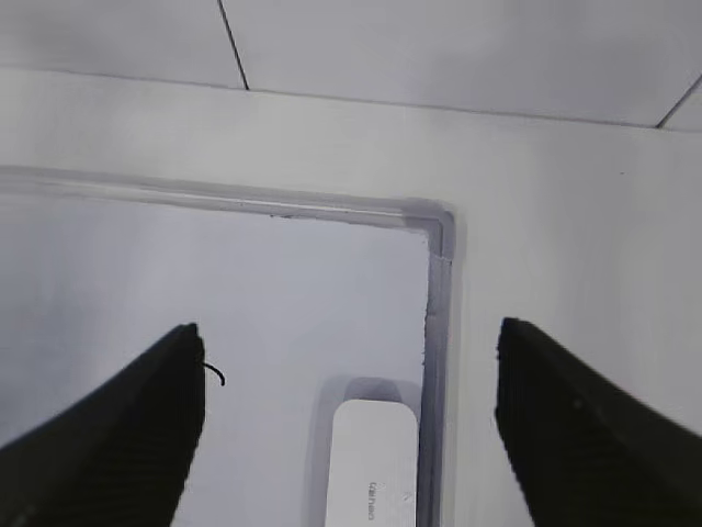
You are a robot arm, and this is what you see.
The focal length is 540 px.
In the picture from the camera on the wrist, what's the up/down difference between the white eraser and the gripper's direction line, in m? down 0.253 metres
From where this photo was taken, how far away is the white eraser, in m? approx. 0.393 metres
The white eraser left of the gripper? no
